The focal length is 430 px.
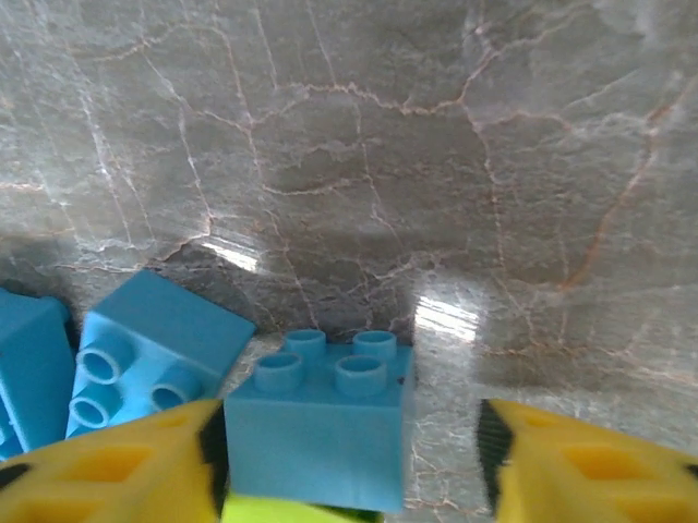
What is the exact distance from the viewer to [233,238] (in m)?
0.10

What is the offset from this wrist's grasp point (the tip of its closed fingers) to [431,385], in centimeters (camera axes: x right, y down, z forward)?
(1.9, -0.4, 1.1)

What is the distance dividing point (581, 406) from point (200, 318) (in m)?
0.09

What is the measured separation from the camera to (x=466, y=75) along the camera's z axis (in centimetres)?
7.2

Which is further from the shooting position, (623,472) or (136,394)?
(136,394)

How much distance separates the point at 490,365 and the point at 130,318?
80 millimetres

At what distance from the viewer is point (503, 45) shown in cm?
6.9

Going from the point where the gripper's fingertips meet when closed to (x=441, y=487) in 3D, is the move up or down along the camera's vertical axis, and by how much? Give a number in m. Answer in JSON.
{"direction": "down", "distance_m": 0.030}

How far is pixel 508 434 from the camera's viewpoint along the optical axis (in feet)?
0.25

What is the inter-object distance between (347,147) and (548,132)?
36 mm

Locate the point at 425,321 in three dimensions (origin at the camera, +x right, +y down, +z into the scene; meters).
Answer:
(0.016, 0.014, 0.096)

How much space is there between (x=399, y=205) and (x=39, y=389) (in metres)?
0.10

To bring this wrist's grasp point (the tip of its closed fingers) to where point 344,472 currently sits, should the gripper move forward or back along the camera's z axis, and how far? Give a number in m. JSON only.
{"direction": "back", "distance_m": 0.020}

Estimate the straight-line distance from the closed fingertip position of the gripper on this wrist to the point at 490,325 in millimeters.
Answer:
36

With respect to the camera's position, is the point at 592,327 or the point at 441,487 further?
the point at 441,487

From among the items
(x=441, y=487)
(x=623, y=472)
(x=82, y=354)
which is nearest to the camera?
(x=623, y=472)

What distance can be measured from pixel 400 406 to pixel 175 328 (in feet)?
0.17

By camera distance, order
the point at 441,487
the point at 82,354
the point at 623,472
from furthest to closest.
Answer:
the point at 441,487 > the point at 82,354 > the point at 623,472

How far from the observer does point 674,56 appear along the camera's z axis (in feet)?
0.22

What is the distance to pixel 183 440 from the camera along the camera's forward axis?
71mm

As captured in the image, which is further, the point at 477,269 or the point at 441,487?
the point at 441,487

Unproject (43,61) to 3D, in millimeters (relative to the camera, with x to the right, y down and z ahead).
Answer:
(-62, -40, 85)

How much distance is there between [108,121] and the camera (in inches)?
3.47

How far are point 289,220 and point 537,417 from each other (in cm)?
6.2

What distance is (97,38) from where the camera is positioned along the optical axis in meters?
0.08

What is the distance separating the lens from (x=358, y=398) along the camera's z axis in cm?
7.4

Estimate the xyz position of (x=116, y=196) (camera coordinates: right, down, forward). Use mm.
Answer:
(-54, -14, 96)
